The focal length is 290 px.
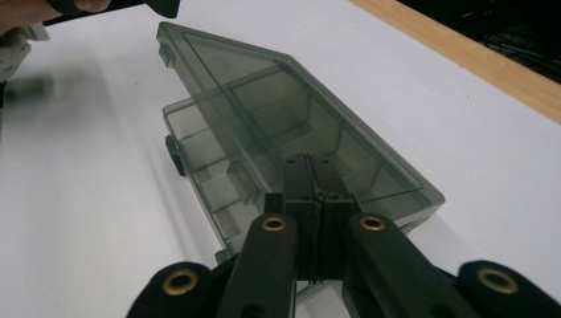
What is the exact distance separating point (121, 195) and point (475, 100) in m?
0.371

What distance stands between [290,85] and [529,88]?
30.5cm

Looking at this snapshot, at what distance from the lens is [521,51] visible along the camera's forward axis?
1.463 metres

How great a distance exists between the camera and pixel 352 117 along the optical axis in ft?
0.805

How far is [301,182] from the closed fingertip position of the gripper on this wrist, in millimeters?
23

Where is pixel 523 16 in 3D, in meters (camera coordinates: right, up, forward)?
(1.365, 0.798, 1.606)

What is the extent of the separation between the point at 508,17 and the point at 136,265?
2123mm

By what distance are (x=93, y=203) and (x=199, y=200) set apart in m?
0.094

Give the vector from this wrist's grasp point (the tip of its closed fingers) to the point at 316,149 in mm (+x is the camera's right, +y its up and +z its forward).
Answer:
(24, 15, 141)

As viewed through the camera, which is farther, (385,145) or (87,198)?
(87,198)

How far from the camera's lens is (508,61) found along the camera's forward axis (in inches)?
15.24

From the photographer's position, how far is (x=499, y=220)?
22.6 centimetres

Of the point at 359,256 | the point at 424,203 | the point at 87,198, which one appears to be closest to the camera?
the point at 359,256

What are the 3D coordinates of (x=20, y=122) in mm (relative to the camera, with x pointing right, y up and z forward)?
(-283, 40, 311)

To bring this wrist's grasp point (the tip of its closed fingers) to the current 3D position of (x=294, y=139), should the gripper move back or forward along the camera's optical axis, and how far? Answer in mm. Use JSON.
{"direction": "forward", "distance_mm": 146}

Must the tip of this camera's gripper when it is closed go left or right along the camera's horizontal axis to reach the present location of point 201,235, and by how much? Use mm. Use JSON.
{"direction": "left", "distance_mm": 70}

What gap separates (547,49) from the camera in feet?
4.452

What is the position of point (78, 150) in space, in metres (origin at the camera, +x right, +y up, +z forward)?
(-0.200, 0.008, 0.284)

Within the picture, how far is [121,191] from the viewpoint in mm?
252

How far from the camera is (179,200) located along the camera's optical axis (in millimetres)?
245

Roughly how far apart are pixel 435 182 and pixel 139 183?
0.262 metres

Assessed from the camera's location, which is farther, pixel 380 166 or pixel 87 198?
pixel 87 198

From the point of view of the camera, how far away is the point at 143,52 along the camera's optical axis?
394mm

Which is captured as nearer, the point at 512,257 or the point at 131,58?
the point at 512,257

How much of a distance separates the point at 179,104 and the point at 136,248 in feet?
0.417

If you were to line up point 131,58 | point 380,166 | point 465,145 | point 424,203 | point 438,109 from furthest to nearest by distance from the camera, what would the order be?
point 131,58 > point 438,109 > point 465,145 > point 380,166 > point 424,203

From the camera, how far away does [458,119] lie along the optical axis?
0.295m
